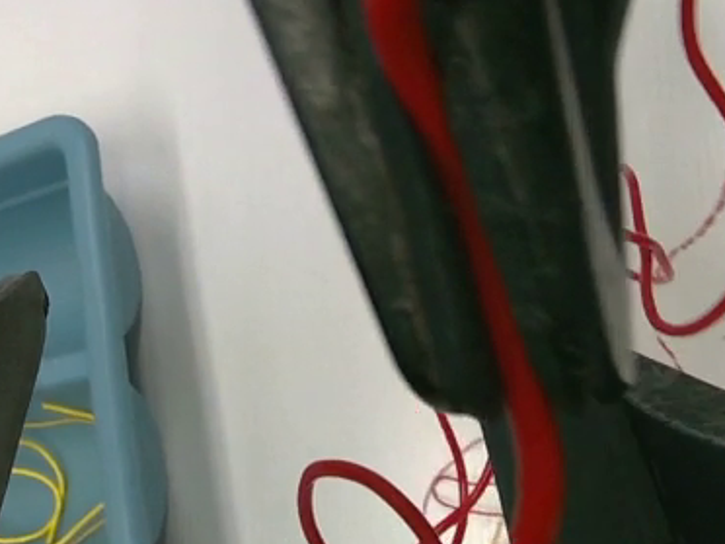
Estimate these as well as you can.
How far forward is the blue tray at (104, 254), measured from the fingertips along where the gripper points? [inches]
6in.
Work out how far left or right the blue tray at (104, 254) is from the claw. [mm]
87mm left.
